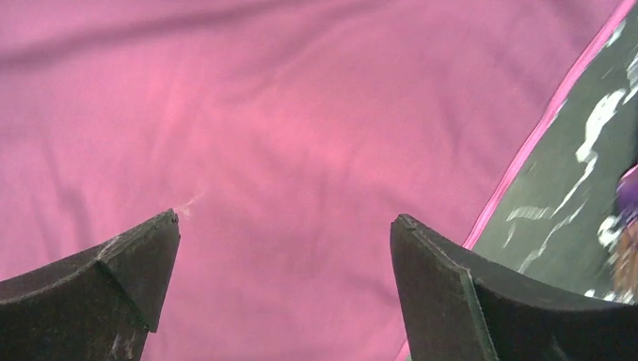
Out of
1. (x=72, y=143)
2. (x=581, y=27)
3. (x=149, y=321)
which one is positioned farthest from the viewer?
(x=72, y=143)

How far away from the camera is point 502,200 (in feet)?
1.019

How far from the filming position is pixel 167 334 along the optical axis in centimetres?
32.8

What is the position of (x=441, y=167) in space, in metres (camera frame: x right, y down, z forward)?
(0.092, -0.010, 0.311)

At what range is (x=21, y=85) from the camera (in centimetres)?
32.0

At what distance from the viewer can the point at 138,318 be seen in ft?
0.363

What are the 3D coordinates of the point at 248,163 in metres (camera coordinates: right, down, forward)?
(-0.055, -0.014, 0.316)

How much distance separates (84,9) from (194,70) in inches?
4.07

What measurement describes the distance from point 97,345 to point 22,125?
31.5cm

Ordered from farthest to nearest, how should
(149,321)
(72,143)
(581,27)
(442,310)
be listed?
1. (72,143)
2. (581,27)
3. (149,321)
4. (442,310)

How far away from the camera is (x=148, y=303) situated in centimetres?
11.8

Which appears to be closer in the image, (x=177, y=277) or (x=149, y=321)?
(x=149, y=321)

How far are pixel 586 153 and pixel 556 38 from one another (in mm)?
88

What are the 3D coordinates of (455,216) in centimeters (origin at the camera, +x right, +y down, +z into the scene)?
(10.3, 2.7, 31.3)

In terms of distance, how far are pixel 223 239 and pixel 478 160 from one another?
0.672 ft

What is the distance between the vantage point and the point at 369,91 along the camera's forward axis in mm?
310

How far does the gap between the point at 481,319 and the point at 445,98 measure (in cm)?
25.5

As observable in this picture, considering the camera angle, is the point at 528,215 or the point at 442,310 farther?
the point at 528,215

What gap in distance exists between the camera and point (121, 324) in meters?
0.100

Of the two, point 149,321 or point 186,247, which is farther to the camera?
point 186,247

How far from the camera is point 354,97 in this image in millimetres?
310

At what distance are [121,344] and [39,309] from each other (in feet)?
0.121

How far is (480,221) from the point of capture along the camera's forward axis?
31.2cm
